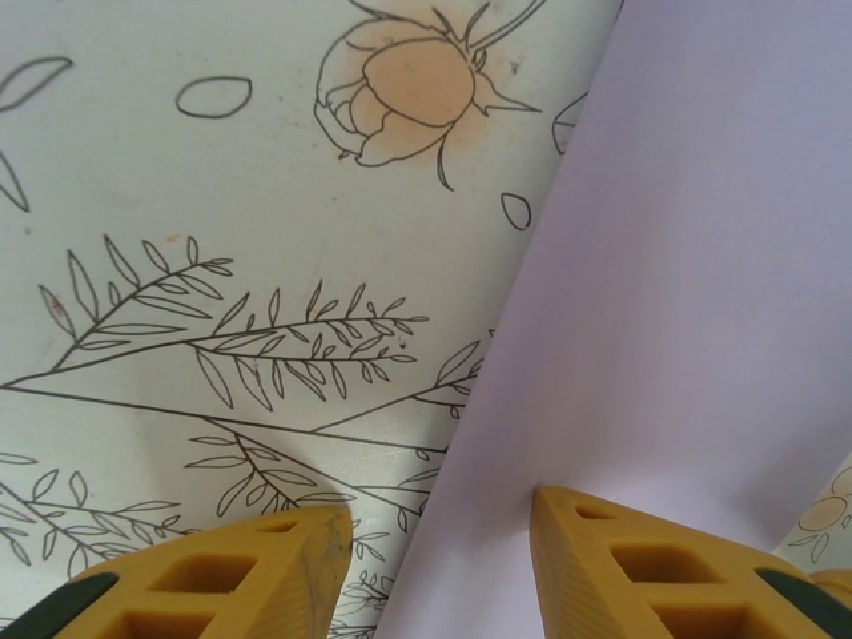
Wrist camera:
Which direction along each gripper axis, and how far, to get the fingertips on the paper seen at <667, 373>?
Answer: Right 4.1 centimetres; up 2.4 centimetres; forward 0.9 centimetres.
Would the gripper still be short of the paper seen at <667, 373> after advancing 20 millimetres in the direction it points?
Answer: Nope.
